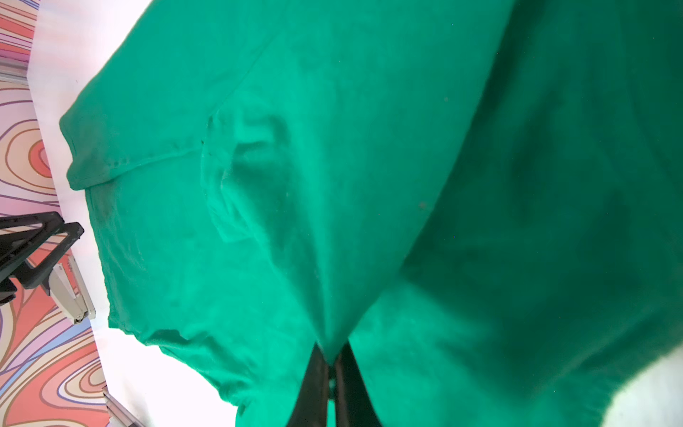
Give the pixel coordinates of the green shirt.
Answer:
(333, 221)

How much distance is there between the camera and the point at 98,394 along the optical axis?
0.589 m

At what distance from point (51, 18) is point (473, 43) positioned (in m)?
0.612

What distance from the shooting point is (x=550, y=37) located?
0.234 ft

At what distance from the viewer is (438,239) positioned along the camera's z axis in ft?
0.336

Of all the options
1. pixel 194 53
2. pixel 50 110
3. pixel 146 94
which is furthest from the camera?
pixel 50 110

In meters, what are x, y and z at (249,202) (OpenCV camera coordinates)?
(-0.042, -0.005, 0.127)

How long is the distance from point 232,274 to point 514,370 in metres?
0.178

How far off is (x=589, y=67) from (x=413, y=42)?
0.051 m

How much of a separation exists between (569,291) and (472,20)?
89 mm

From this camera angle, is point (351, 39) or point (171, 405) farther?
point (171, 405)

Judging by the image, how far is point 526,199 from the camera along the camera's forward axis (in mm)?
81

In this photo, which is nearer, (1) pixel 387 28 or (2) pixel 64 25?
(1) pixel 387 28

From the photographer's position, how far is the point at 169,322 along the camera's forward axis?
0.922 feet

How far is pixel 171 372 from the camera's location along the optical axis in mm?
316

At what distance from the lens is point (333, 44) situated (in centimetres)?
10.1

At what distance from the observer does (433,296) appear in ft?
0.353

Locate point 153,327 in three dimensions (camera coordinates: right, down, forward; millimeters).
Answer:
(-228, 140, 310)
